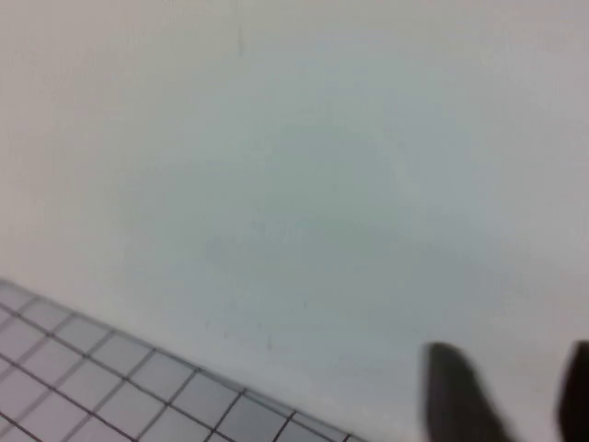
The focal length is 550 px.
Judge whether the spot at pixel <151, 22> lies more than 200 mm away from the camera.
yep

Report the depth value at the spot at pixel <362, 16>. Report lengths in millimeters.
218 mm

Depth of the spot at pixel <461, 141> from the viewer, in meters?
0.226 m

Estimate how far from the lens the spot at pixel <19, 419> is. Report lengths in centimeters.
42.5 cm

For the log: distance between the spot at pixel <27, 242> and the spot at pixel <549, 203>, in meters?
0.436 m

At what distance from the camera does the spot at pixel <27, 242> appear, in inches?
19.7 in

